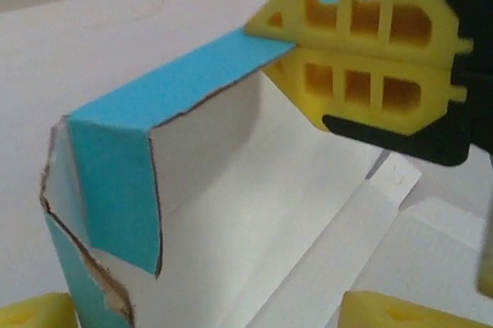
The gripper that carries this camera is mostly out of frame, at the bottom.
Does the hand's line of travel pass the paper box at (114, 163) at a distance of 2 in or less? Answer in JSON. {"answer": true}
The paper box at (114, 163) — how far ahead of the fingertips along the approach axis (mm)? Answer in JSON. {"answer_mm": 15}
